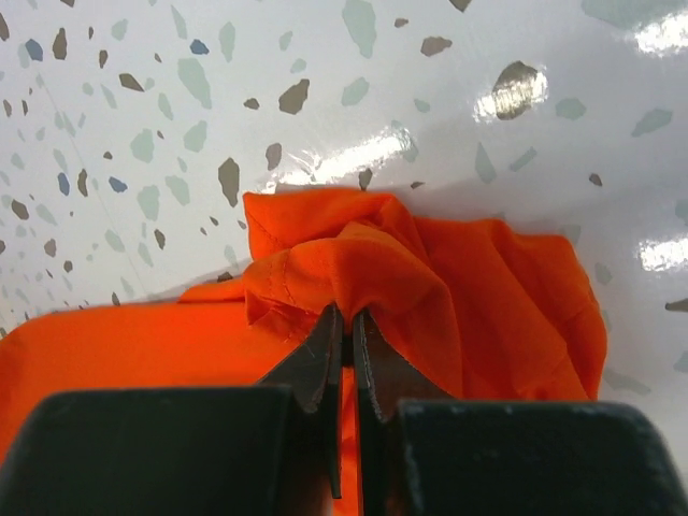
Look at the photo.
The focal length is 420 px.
Distance of the spot at (540, 214) from camera < 12 centimeters?
no
distance the spot at (595, 99) and the spot at (486, 80)
3.6 centimeters
Quick one: the spot at (57, 273) or the spot at (486, 80), which is farther out from the camera?
the spot at (57, 273)
Is it the case that the spot at (26, 72) is closer to the camera than the spot at (595, 99)?
no
How far off is the spot at (462, 134) from whoever took this picture?
16.1 centimeters
Give the depth of the spot at (649, 85) relative to the camera.
13.1 centimeters
